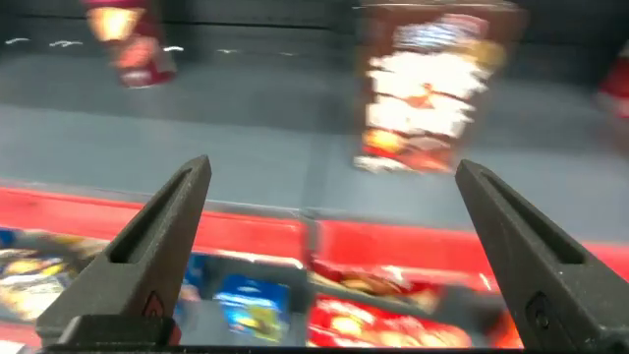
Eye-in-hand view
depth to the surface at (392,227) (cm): 27.1
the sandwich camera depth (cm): Not in this picture
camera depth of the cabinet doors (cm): Not in view
